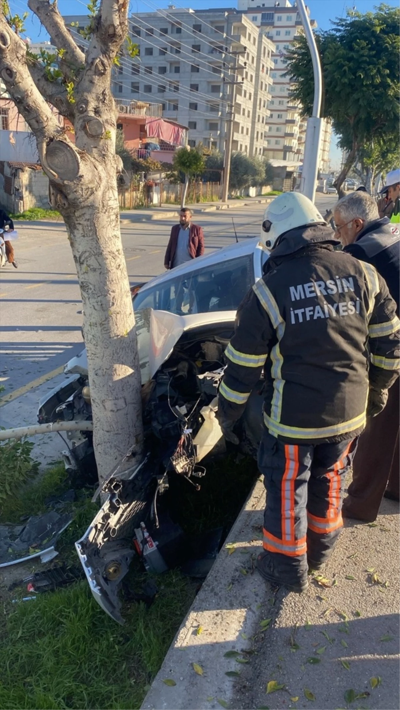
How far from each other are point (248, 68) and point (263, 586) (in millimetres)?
88046

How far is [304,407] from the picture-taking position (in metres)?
2.46

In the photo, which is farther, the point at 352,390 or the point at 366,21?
the point at 366,21

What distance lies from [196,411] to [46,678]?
154cm

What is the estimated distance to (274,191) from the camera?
74.4 m

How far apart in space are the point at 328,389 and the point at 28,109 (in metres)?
1.98

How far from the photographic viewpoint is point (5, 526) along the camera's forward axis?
3.78 m

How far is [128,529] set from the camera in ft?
9.87

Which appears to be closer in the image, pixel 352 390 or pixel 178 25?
pixel 352 390

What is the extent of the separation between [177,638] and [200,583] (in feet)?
2.50

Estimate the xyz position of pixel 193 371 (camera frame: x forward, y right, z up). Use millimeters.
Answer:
(3789, -45, -112)

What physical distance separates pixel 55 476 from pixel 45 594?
124cm

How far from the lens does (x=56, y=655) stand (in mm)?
2645

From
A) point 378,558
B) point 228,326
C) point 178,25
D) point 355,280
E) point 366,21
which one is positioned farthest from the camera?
point 178,25

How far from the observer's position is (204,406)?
336 centimetres

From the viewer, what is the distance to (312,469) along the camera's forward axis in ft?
8.76

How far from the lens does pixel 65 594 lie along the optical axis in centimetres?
292

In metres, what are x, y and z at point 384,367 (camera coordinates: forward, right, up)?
(2.75, 0.92, -0.06)

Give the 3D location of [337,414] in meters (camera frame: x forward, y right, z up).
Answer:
(2.48, 0.62, -0.27)

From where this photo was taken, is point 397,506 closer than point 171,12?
Yes

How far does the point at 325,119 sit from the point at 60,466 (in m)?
17.6

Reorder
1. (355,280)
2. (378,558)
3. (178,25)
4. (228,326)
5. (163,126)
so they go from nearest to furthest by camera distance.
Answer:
(355,280), (378,558), (228,326), (163,126), (178,25)

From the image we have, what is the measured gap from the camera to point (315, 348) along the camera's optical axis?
2402 millimetres
